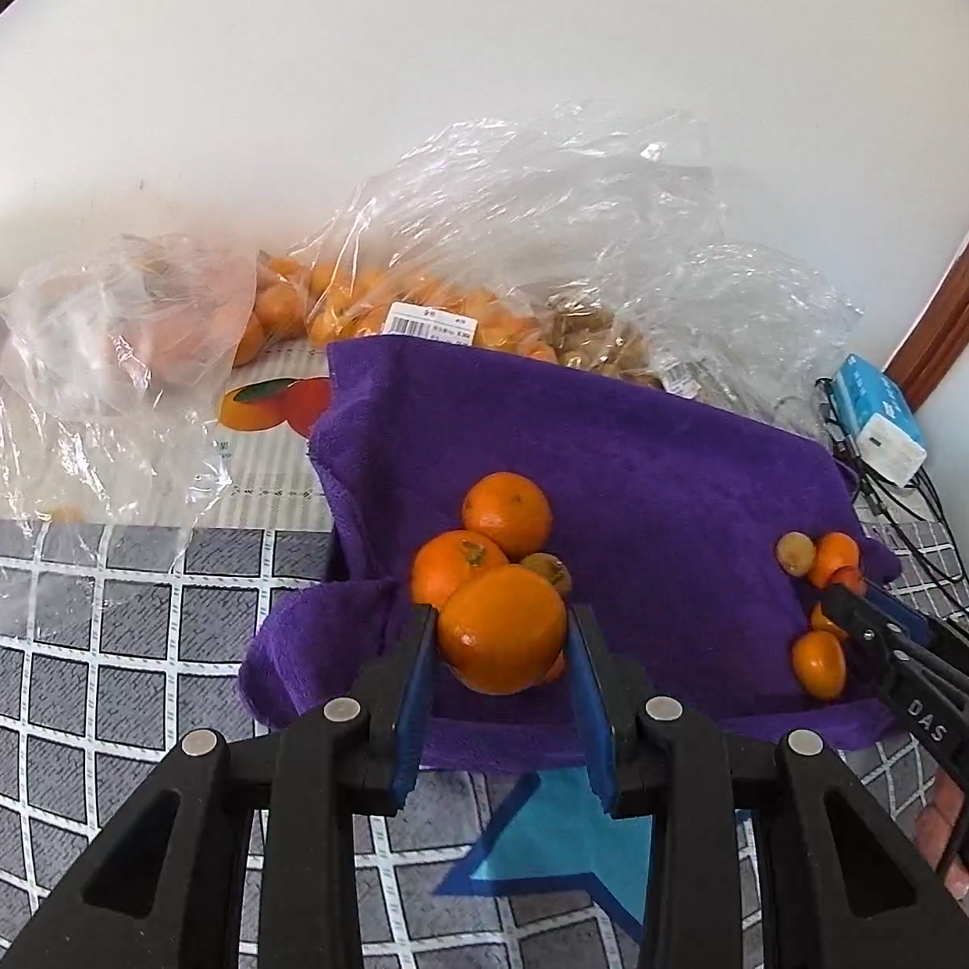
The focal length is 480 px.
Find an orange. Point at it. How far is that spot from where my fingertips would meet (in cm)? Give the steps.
Where the fingertips would meet: at (499, 621), depth ≈ 13.1 cm
Orange: at (501, 625), depth ≈ 10.4 cm
Ahead = object depth - fingertip depth = 10.4 - 13.1 = -2.7 cm
Right of the fingertips ≈ 0.1 cm
Down from the fingertips ≈ -0.6 cm
Straight-line distance = √(ahead² + right² + down²) = √((-2.7)² + 0.1² + (-0.6)²) = 2.8 cm
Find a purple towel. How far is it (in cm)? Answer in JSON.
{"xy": [675, 498], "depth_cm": 27.9}
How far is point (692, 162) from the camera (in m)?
0.29
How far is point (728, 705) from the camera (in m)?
0.20
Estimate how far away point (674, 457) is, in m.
0.30
